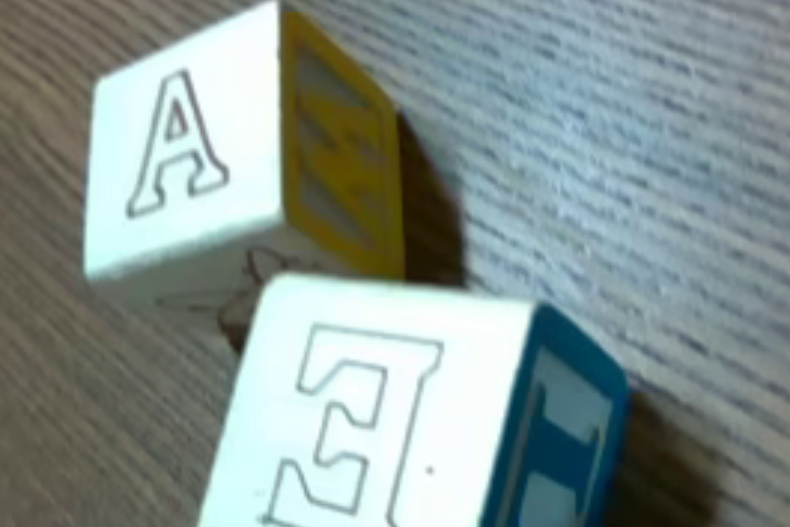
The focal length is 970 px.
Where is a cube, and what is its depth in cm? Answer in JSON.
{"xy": [415, 462], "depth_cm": 8.7}
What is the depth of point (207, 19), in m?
0.17
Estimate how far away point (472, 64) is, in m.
0.13
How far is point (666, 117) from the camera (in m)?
0.11
